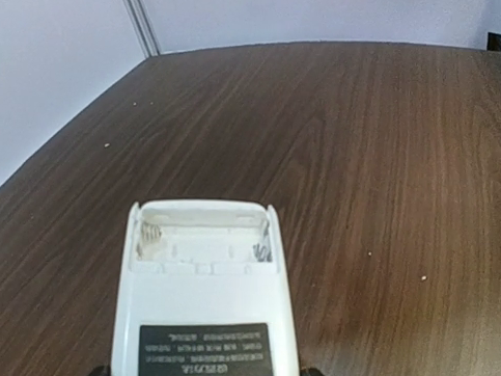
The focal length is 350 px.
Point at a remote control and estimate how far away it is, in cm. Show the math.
Pixel: (204, 294)
Opposite edges: (115, 321), (293, 321)
Span in pixels = 293 - 115 = 178 px
True span ≈ 5.2 cm
Depth = focal length × true span / span in pixels = 350 × 5.2 / 178 = 10.2 cm
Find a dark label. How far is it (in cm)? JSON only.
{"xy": [204, 352], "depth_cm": 9.0}
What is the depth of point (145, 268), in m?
0.108
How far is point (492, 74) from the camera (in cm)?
33.0
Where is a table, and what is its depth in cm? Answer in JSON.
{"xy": [360, 153], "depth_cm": 29.8}
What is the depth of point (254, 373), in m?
0.086
